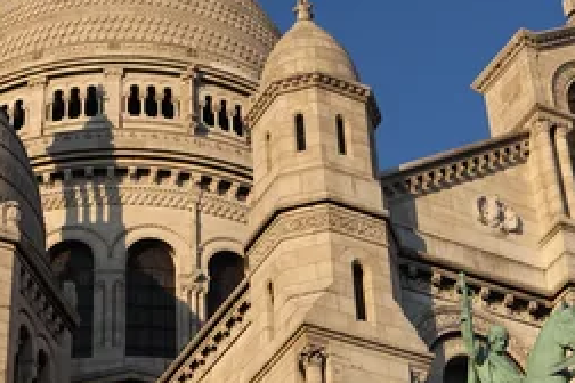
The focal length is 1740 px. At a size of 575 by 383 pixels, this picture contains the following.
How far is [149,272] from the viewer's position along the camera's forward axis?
4650 cm

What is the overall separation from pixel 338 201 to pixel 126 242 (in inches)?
793

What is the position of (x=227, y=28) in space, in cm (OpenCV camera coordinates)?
(-185, -499, 5330)

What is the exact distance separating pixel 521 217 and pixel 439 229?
2.14m

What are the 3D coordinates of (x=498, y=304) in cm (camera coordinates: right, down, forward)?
(349, 187, 2872)

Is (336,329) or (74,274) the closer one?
(336,329)

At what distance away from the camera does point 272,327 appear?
26.6m

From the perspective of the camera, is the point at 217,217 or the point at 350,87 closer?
the point at 350,87

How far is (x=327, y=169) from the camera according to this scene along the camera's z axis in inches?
1079

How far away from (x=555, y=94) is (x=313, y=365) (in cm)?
998

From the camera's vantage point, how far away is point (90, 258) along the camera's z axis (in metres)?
46.4

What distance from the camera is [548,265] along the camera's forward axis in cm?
2994

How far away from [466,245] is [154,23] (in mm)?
24565

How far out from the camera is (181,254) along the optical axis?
46115 mm

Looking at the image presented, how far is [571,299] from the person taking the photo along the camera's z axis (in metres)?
29.1

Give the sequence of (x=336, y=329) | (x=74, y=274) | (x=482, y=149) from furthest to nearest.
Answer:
(x=74, y=274) → (x=482, y=149) → (x=336, y=329)

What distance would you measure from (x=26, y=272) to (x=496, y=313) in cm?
1115

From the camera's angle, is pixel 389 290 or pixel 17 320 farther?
pixel 17 320

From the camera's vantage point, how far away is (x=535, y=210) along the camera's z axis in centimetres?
3090

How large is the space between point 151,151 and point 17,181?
33.1 feet

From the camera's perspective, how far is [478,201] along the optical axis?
30.1m

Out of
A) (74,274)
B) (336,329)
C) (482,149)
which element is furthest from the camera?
(74,274)

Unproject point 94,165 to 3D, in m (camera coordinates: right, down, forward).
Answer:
(-5.25, -0.72, 47.57)
